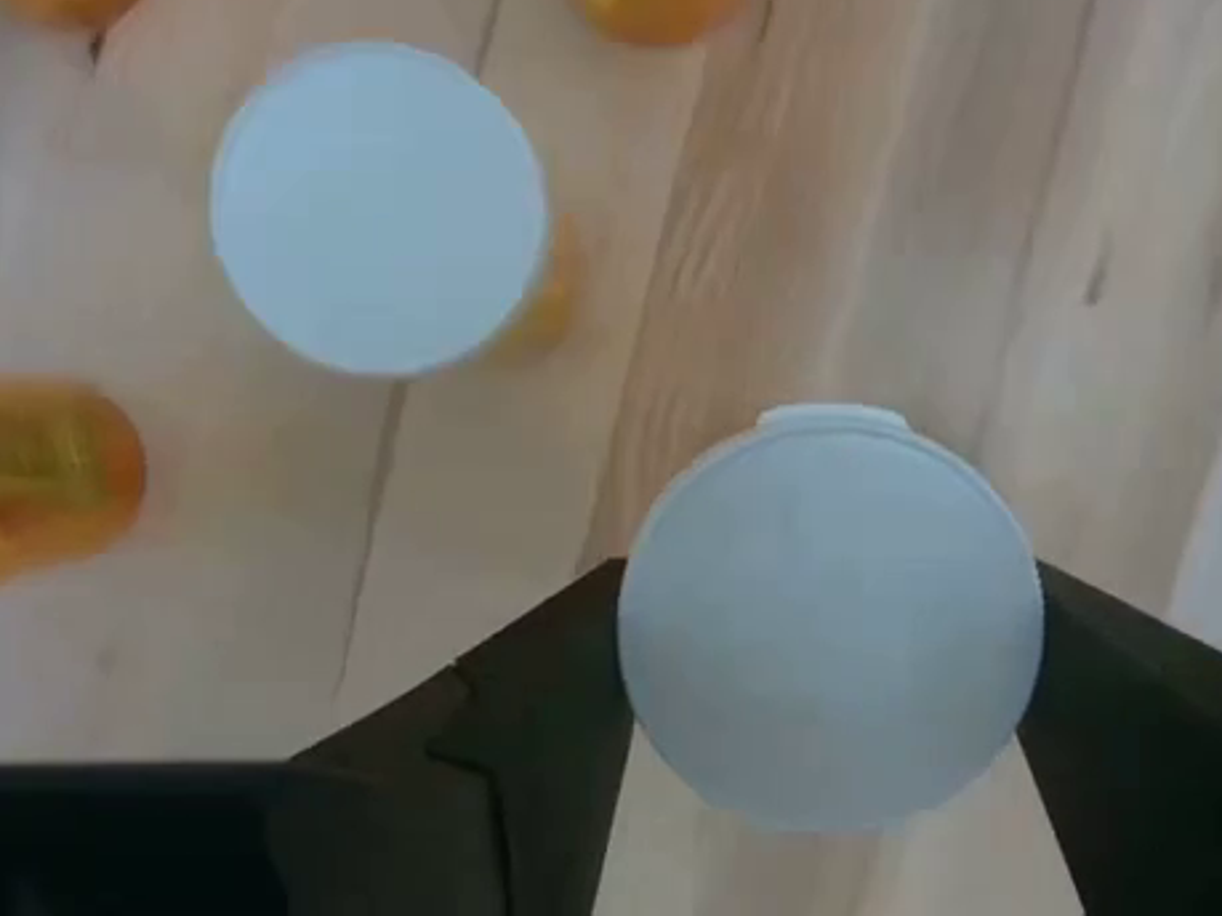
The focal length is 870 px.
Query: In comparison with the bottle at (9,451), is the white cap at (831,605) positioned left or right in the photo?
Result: right
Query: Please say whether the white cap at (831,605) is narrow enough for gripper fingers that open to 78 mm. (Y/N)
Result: Y.
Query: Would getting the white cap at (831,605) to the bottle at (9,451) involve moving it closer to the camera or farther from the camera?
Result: farther
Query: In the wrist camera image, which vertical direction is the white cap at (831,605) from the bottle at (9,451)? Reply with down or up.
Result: down
